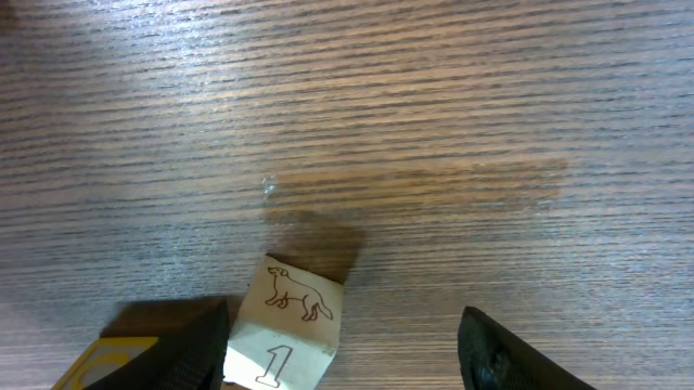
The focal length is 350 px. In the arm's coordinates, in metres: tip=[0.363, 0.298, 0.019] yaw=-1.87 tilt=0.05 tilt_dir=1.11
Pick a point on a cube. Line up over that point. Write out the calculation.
Cube: at (285, 330)
Going straight down, the gripper lands at: (347, 260)
Gap right in the image: about -0.017 m
Gap up in the image: about -0.007 m
Image right, in the arm's axes = (cos(yaw), sin(yaw)) = (cos(-1.87), sin(-1.87)) = (-0.295, -0.956)
Image up, in the arm's axes = (-sin(yaw), cos(yaw)) = (0.956, -0.295)
Move = gap right * image right + gap up * image up = -0.017 * (-0.295, -0.956) + (-0.007) * (0.956, -0.295) = (-0.002, 0.018) m
New position = tip + move = (0.363, 0.298) + (-0.002, 0.018) = (0.361, 0.316) m
Length of the move = sqrt((-0.002)^2 + 0.018^2) = 0.018 m
Lined up before moving (within 0.02 m)? 0.018 < 0.02, so yes
